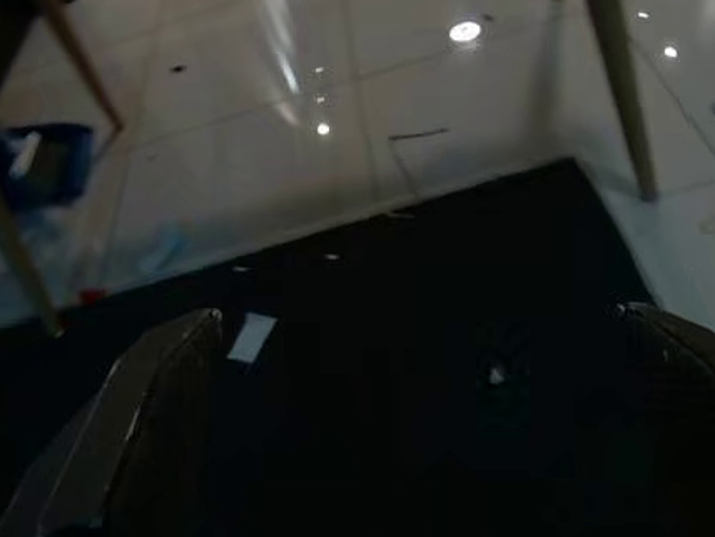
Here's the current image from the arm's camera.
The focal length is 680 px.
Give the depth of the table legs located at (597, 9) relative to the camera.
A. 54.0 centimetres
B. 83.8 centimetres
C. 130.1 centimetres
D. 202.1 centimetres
B
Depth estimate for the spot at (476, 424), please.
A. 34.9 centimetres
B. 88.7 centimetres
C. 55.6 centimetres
B
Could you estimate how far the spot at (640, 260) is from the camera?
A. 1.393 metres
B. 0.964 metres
B
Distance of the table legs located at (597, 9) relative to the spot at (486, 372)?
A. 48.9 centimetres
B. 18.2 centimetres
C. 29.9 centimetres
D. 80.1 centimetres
A
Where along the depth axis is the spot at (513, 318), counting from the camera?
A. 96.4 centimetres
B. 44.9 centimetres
A
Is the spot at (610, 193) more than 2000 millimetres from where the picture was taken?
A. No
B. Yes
A
